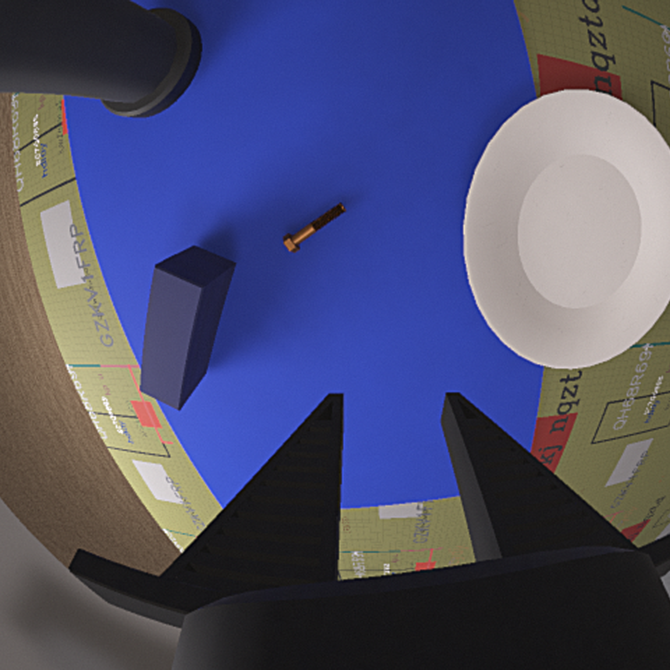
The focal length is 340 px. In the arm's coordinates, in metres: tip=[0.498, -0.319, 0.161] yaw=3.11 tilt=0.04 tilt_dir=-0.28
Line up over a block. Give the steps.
Block: pixel (183, 323)
Going straight down, the gripper lands at: (381, 269)
Gap right in the picture ≈ -0.126 m
Gap up in the picture ≈ -0.019 m
Picture right, in the arm's axes = (cos(yaw), sin(yaw)) = (cos(3.11), sin(3.11)) = (-1.000, 0.032)
Picture up, in the arm's axes = (-sin(yaw), cos(yaw)) = (-0.032, -1.000)
Move = gap right × picture right + gap up × picture up = -0.126 × (-1.000, 0.032) + (-0.019) × (-0.032, -1.000) = (0.127, 0.015) m
Target = tip + move = (0.498, -0.319) + (0.127, 0.015) = (0.625, -0.304) m
Length of the move = √(0.127² + 0.015²) = 0.128 m
Lined up before the move (within 0.02 m)? 0.128 ≥ 0.02, so no
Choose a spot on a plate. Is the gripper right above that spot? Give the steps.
Plate: pixel (575, 229)
Going straight down, the gripper lands at: (381, 269)
Gap right in the picture ≈ 0.148 m
Gap up in the picture ≈ 0.043 m
Picture right, in the arm's axes = (cos(yaw), sin(yaw)) = (cos(3.11), sin(3.11)) = (-1.000, 0.032)
Picture up, in the arm's axes = (-sin(yaw), cos(yaw)) = (-0.032, -1.000)
Move = gap right × picture right + gap up × picture up = 0.148 × (-1.000, 0.032) + 0.043 × (-0.032, -1.000) = (-0.149, -0.038) m
Target = tip + move = (0.498, -0.319) + (-0.149, -0.038) = (0.349, -0.357) m
Length of the move = √((-0.149)² + (-0.038)²) = 0.154 m
Lined up (within 0.02 m)? 0.154 ≥ 0.02, so no
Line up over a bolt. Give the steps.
Bolt: pixel (311, 228)
Going straight down, the gripper lands at: (381, 269)
Gap right in the picture ≈ -0.047 m
Gap up in the picture ≈ 0.031 m
Picture right, in the arm's axes = (cos(yaw), sin(yaw)) = (cos(3.11), sin(3.11)) = (-1.000, 0.032)
Picture up, in the arm's axes = (-sin(yaw), cos(yaw)) = (-0.032, -1.000)
Move = gap right × picture right + gap up × picture up = -0.047 × (-1.000, 0.032) + 0.031 × (-0.032, -1.000) = (0.046, -0.033) m
Target = tip + move = (0.498, -0.319) + (0.046, -0.033) = (0.544, -0.352) m
Length of the move = √(0.046² + (-0.033)²) = 0.057 m
Lined up before the move (within 0.02 m)? 0.057 ≥ 0.02, so no
